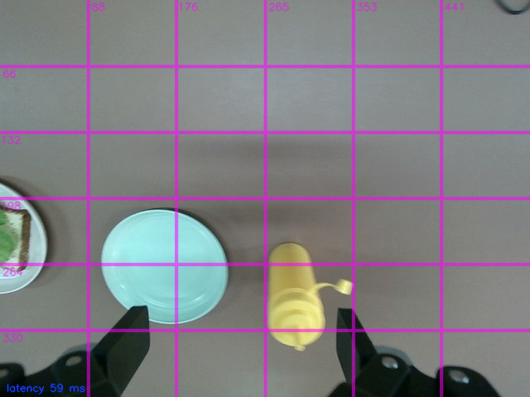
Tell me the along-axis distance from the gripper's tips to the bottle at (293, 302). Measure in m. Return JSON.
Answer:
{"estimate_m": 0.182}
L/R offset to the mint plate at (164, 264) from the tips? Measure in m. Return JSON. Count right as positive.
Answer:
{"right_m": -0.153}
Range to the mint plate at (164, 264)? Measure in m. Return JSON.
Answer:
{"estimate_m": 0.520}
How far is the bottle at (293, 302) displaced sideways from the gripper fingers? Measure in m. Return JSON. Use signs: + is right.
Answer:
{"right_m": 0.042}
